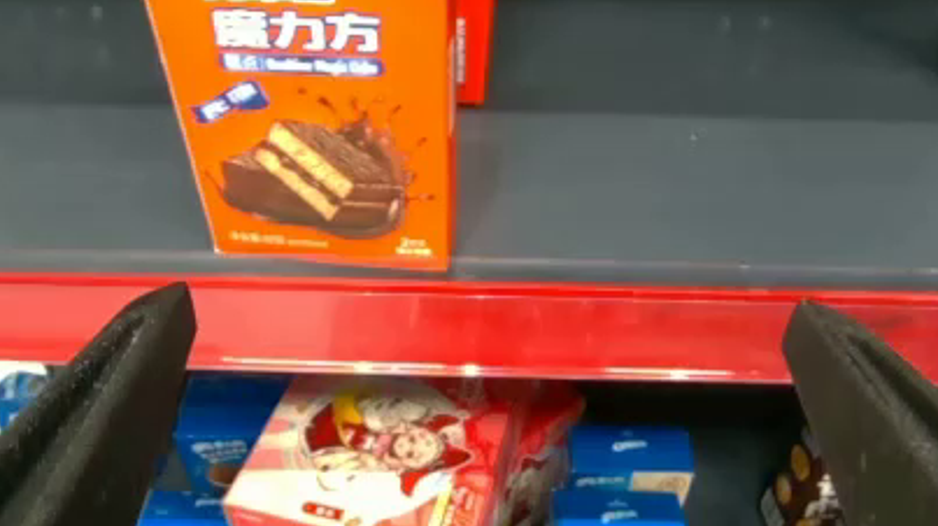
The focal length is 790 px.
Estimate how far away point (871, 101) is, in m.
0.417
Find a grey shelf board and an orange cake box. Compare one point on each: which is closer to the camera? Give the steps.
Grey shelf board: pixel (741, 143), depth ≈ 38.4 cm
Orange cake box: pixel (301, 17), depth ≈ 24.6 cm
Comparison: 24.6 < 38.4
Closer to the camera: orange cake box
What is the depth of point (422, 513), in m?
0.450
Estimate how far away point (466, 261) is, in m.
0.317
